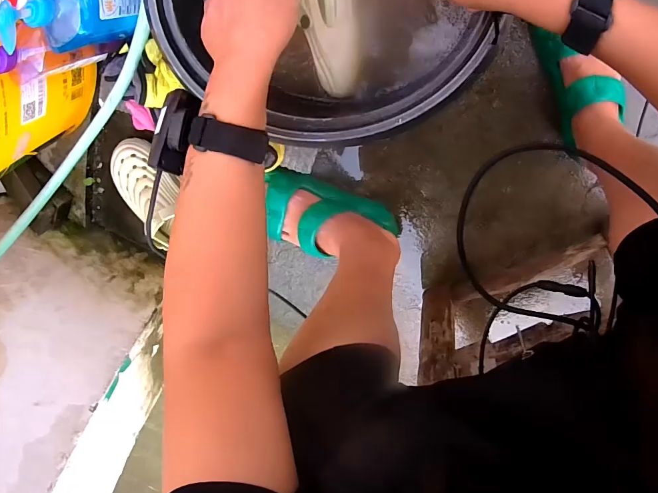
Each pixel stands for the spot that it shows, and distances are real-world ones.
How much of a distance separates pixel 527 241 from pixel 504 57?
1.095ft

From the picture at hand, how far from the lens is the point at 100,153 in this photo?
27.87 inches

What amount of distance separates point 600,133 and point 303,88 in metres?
0.38

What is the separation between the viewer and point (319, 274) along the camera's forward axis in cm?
77.2

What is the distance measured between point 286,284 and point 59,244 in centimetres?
49.1

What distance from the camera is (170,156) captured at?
31.2 cm

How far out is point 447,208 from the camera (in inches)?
25.65

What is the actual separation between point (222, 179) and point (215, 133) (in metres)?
0.04

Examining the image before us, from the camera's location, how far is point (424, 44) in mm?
408

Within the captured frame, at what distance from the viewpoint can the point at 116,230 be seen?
77.4 centimetres

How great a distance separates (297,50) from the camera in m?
0.47

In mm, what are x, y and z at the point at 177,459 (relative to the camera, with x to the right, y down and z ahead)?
(-108, 145, 242)

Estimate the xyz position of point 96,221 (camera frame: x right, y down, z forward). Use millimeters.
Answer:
(-507, -51, 788)

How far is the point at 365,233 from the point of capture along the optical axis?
0.60 meters

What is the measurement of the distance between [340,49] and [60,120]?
48.7cm

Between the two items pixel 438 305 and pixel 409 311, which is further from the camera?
pixel 409 311

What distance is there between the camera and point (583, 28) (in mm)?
195

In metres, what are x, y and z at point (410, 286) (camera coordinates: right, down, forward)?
(0.155, 0.077, 0.772)

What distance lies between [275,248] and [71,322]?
1.302 feet
